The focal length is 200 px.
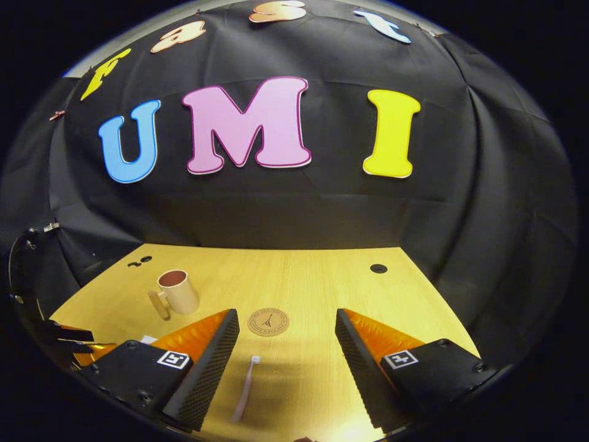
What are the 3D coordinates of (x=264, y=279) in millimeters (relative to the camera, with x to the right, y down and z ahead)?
(-83, 184, 518)

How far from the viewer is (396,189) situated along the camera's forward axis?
56.0 cm

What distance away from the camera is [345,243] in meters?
0.658

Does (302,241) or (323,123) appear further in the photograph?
(302,241)

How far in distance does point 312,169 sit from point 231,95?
0.334m

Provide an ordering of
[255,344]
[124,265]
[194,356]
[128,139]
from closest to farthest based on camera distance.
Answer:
[194,356] → [255,344] → [128,139] → [124,265]

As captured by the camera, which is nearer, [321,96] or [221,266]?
[321,96]

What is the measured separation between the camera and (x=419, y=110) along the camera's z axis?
0.438m

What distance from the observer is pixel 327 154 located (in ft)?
1.677

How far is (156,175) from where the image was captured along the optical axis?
49.8 centimetres

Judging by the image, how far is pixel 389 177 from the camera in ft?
1.776

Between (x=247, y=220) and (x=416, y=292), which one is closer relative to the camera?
(x=416, y=292)

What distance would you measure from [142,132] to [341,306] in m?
0.794

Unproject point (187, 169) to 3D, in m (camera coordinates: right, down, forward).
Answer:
(-0.310, -0.176, 0.497)

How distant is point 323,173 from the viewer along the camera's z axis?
0.537 m

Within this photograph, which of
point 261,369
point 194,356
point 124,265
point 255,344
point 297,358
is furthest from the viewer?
point 124,265

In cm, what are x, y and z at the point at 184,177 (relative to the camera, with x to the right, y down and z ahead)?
(-32.6, -15.3, 51.4)

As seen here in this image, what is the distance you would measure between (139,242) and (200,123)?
647 millimetres

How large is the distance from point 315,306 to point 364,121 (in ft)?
1.849

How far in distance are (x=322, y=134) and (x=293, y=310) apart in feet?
1.670

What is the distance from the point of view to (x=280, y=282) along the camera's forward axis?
50.7 cm

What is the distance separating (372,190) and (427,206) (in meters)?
0.236

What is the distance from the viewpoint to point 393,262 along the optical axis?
57.9 cm
